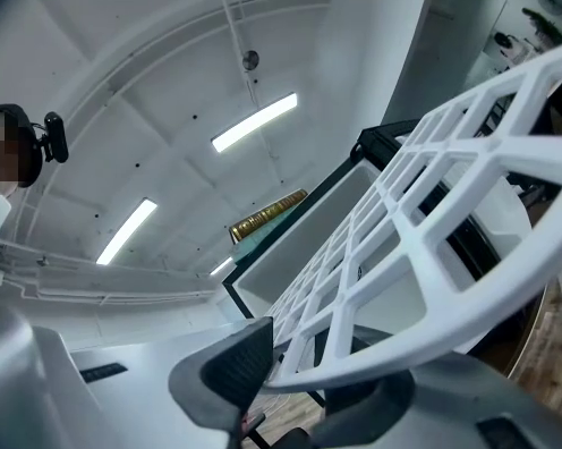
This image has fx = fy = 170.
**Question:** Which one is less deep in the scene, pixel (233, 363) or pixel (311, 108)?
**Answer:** Pixel (233, 363).

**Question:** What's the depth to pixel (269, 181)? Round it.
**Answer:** Roughly 15 feet.

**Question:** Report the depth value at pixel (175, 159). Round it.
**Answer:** Roughly 8 feet.

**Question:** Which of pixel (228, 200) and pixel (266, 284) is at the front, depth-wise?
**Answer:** Pixel (266, 284).

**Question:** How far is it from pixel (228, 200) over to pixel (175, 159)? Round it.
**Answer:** Roughly 6 feet.

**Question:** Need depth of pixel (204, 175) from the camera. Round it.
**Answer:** Roughly 10 feet.

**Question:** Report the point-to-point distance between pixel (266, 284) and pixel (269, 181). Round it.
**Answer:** Roughly 14 feet.

